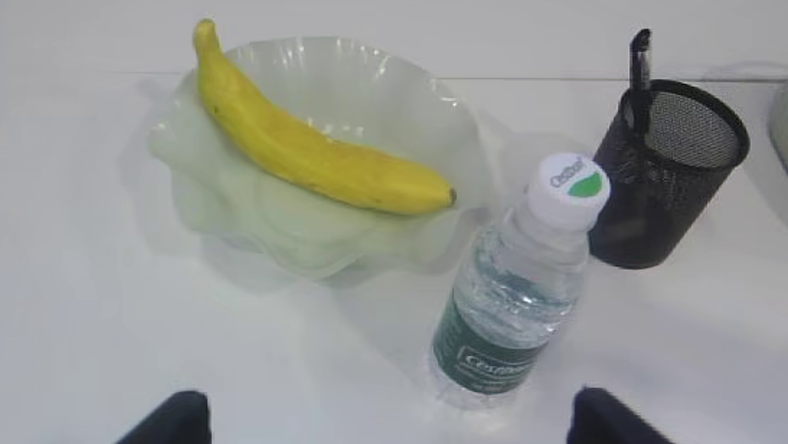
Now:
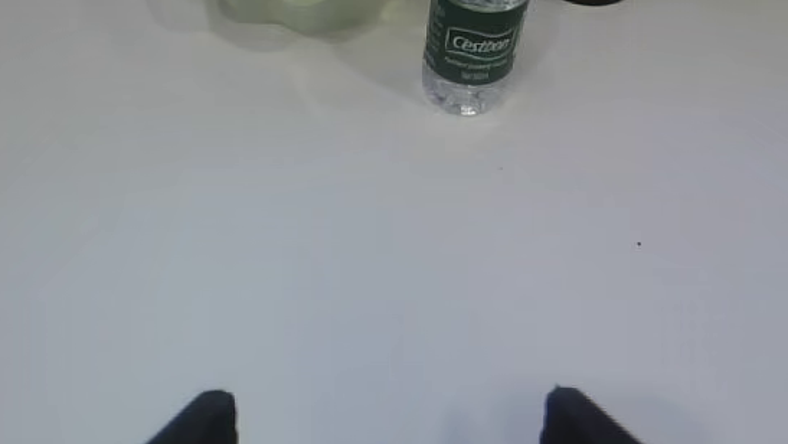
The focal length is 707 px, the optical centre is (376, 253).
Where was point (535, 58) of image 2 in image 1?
[555, 334]
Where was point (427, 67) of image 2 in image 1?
[434, 356]
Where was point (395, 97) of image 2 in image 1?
[395, 374]
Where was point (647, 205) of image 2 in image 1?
out of view
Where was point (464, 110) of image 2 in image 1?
[469, 406]
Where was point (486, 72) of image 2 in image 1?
[499, 386]
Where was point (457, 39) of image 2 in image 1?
[471, 358]
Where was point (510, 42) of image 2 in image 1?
[531, 364]
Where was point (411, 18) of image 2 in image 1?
[424, 261]
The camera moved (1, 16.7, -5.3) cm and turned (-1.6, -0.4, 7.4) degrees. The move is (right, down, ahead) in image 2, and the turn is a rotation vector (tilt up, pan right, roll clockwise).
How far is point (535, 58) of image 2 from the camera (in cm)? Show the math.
In image 1: (555, 334)
Lens distortion: small
Corrected for the turn = (555, 334) rotated by (1.6, 0.4, -7.4) degrees = (567, 290)
Shift in y = 290 - 58 = 232 px
Pixels from centre = 290 - 253 = 37 px
Depth = (focal length * move down - pixels from centre * move ahead) / shift = (707 * 16.7 - 37 * (-5.3)) / 232 = (11806.9 - (-196.1)) / 232 = 12003 / 232 = 51.7 cm
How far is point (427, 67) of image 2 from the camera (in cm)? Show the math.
In image 1: (434, 356)
Lens distortion: small
Corrected for the turn = (434, 356) rotated by (1.6, 0.4, -7.4) degrees = (450, 327)
Shift in y = 327 - 67 = 260 px
Pixels from centre = 327 - 253 = 74 px
Depth = (focal length * move down - pixels from centre * move ahead) / shift = (707 * 16.7 - 74 * (-5.3)) / 260 = (11806.9 - (-392.2)) / 260 = 12199.1 / 260 = 46.9 cm
